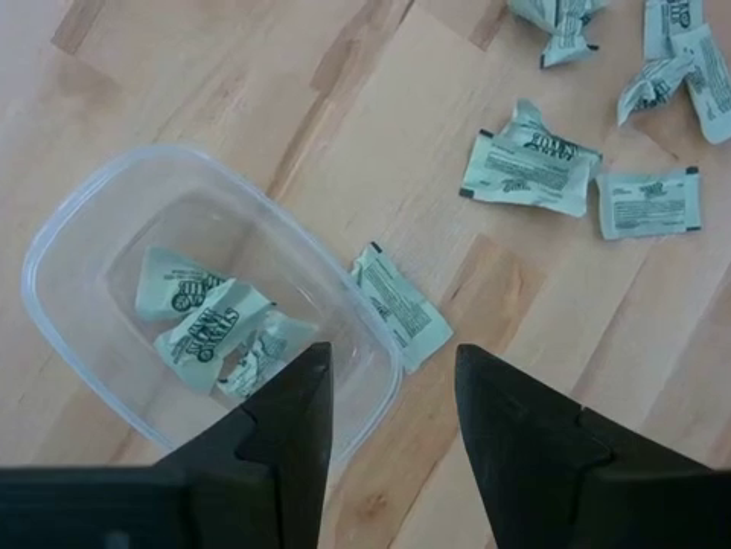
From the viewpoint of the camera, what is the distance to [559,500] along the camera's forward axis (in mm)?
64

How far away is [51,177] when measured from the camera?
8.61 inches

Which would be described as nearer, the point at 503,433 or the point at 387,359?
the point at 503,433

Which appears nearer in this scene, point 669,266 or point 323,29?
point 323,29

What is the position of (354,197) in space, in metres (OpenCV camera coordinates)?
(-0.006, -0.037, 0.241)

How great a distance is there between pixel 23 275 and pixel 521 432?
23.0cm

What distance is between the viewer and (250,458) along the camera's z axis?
0.193 feet

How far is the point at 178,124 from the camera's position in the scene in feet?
0.746

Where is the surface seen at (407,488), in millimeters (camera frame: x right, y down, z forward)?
(21, 108, 248)

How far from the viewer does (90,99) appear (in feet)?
0.725

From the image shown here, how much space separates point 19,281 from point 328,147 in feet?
0.508

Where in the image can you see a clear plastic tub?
(113, 333)

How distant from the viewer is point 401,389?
9.71 inches

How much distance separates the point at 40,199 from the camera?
0.716 ft

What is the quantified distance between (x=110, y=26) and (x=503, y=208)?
0.206 meters

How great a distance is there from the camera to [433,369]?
24.9 centimetres

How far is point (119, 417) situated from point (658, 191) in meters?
0.294

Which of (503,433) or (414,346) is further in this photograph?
(414,346)
